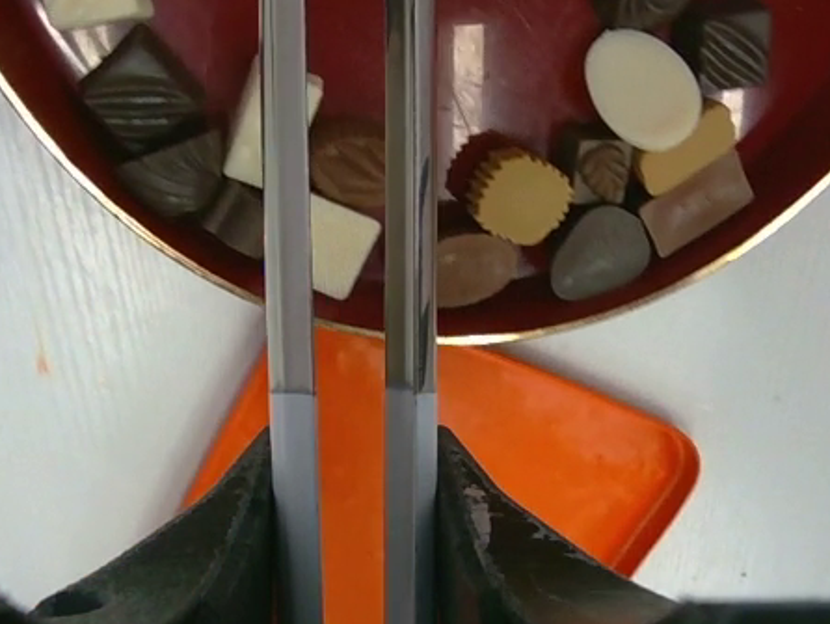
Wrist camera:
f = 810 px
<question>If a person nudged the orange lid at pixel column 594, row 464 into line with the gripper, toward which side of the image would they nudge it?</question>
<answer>left</answer>
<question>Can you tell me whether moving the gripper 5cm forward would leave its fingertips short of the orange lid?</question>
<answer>yes</answer>
